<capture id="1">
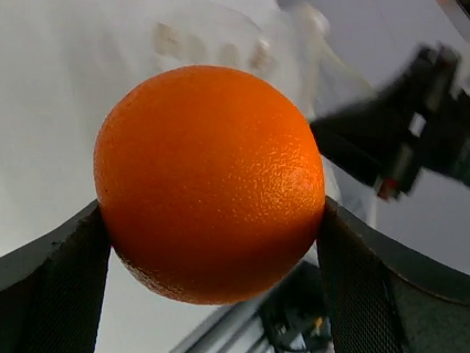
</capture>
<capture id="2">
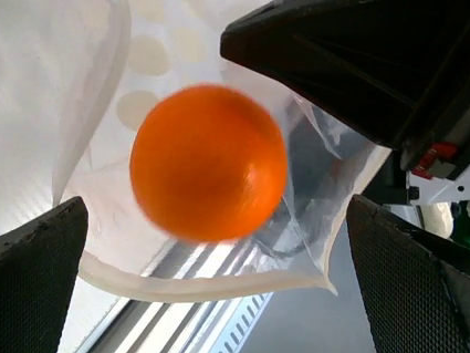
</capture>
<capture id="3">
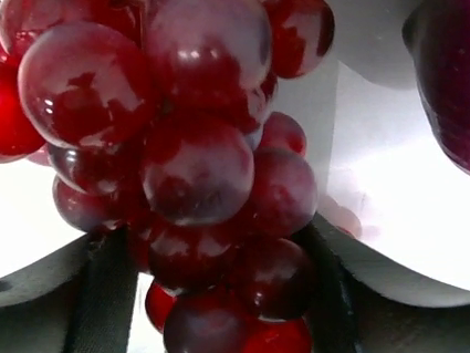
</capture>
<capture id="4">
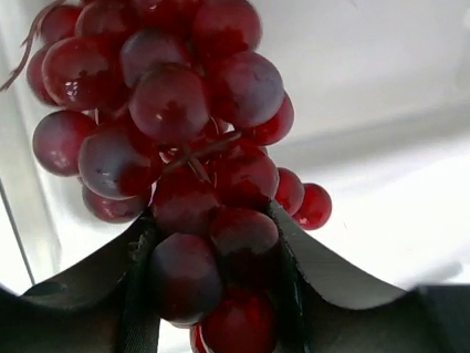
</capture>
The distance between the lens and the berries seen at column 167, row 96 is 10.8 centimetres.
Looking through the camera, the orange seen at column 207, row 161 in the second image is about 16.2 centimetres away.
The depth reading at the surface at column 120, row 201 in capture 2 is 34.6 centimetres.
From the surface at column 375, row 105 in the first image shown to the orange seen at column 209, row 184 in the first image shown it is 23.8 centimetres.
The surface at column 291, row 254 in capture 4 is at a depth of 9.6 centimetres.
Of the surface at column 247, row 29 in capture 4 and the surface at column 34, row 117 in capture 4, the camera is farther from the surface at column 34, row 117 in capture 4.
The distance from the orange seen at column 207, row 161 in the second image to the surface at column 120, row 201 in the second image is 20.3 centimetres.
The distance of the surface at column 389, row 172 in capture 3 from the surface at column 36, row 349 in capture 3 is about 13.6 centimetres.
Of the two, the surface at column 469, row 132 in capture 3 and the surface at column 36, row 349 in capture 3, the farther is the surface at column 469, row 132 in capture 3.
